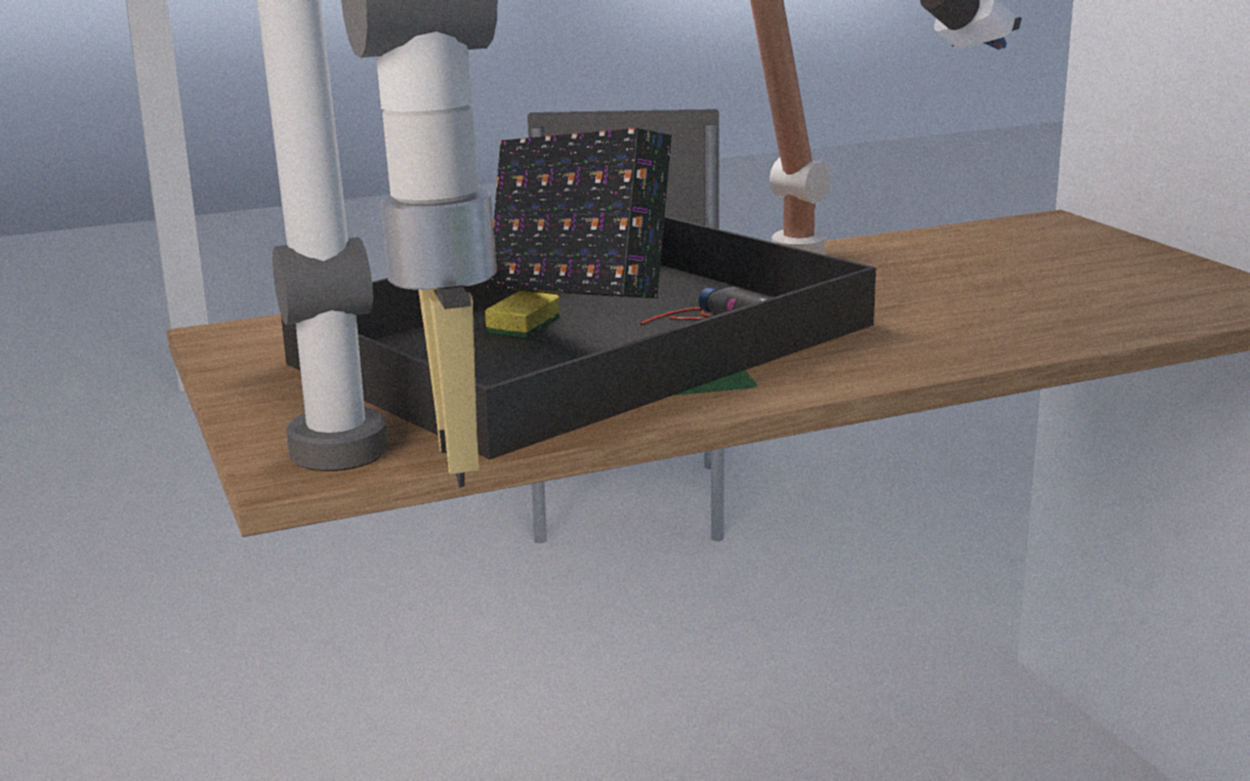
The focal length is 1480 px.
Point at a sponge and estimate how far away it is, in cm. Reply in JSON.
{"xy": [522, 313], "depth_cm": 180.9}
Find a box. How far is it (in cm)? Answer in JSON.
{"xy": [582, 213], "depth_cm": 173.3}
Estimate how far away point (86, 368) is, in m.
4.275
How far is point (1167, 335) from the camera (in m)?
1.786
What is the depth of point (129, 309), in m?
4.801
